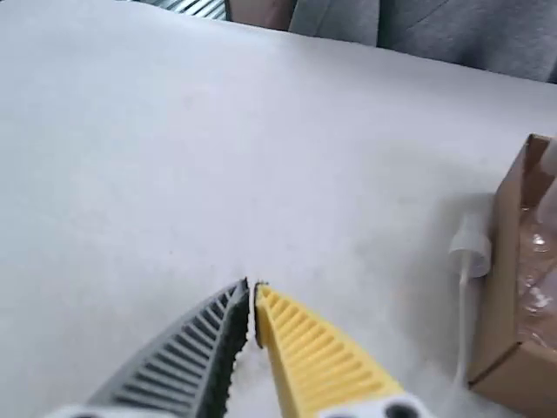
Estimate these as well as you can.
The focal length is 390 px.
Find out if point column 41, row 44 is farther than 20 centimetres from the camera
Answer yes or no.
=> Yes
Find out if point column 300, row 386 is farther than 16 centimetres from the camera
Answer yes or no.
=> No
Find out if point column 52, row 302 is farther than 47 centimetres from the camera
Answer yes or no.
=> No
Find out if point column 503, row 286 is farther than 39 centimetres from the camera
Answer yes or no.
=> No
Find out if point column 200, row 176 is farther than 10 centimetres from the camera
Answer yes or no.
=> Yes
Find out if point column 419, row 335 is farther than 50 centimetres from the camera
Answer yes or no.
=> No
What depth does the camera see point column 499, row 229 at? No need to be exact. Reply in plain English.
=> Close to 25 centimetres.
